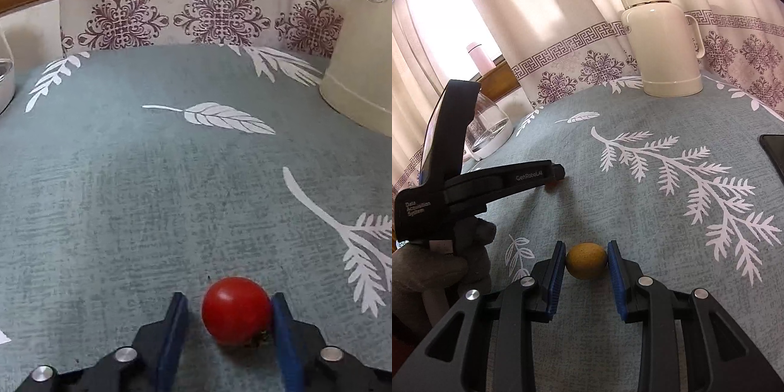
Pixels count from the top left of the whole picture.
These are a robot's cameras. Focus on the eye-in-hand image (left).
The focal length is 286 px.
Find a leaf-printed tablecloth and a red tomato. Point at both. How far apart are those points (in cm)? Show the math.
Leaf-printed tablecloth: pixel (119, 205), depth ~ 15.6 cm
Red tomato: pixel (236, 317), depth ~ 10.7 cm
Offset in the image plane ~ 8.2 cm
Depth offset = 15.6 - 10.7 = 4.9 cm
Distance = sqrt(offset in the image plane**2 + depth offset**2) = sqrt(8.2**2 + 4.9**2) = 9.6 cm
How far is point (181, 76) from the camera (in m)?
0.27
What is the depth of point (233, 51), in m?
0.32
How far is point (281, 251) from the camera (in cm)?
15.1
